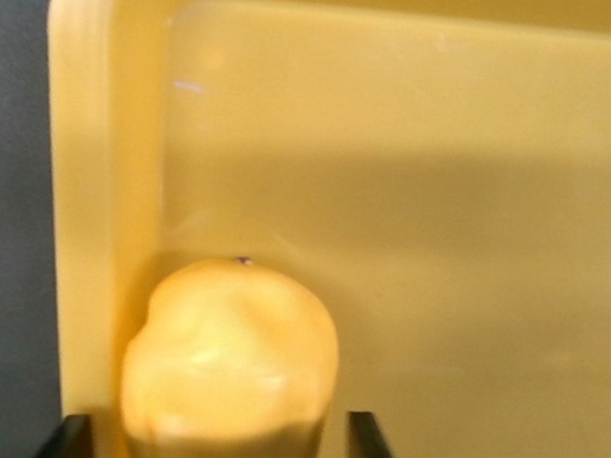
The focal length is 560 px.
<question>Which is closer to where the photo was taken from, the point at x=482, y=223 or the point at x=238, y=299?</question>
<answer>The point at x=238, y=299</answer>
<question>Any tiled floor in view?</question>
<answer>No</answer>
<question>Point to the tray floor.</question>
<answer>x=481, y=185</answer>
